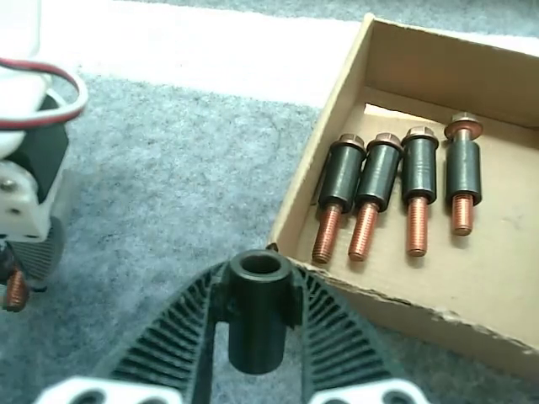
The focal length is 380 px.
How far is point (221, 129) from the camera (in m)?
0.238
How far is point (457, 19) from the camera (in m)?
0.291
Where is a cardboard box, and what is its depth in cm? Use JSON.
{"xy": [497, 93], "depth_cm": 22.5}
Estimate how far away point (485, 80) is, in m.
0.221
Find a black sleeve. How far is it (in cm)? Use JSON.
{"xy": [257, 316], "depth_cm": 11.5}
